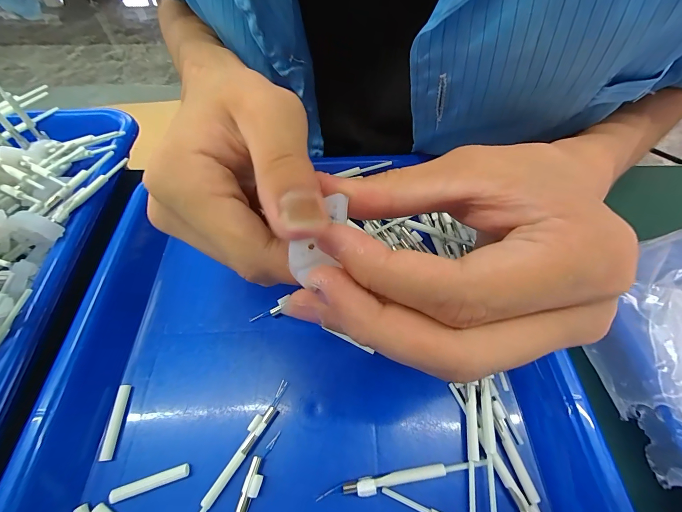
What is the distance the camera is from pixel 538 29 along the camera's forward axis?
0.122 metres

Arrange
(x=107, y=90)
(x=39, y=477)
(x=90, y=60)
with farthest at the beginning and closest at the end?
(x=90, y=60), (x=107, y=90), (x=39, y=477)

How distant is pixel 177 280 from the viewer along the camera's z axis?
19.7 cm

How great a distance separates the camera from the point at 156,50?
1676 mm

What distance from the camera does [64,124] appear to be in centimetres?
25.4

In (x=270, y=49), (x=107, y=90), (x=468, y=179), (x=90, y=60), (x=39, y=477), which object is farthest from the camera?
(x=90, y=60)

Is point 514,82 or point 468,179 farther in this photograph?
point 514,82

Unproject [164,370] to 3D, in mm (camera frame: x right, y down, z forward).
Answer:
(-99, 64, 173)

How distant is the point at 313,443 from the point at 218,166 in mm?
136

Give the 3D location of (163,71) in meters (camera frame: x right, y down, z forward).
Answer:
(-0.897, -0.934, 1.551)

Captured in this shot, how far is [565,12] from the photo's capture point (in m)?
0.118

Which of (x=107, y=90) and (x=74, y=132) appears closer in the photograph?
(x=74, y=132)

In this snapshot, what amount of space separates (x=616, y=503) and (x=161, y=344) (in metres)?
0.225

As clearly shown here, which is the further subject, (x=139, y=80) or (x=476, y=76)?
(x=139, y=80)

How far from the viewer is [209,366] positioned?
0.570 ft

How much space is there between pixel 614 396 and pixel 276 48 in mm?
248

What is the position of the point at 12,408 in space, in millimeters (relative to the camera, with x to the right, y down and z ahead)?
(-158, 74, 148)

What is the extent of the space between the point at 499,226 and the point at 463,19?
90 mm

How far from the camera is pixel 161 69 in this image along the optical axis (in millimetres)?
1567

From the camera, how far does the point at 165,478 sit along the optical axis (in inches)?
5.67

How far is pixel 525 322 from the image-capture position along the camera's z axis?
9.1 centimetres

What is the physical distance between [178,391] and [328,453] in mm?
86
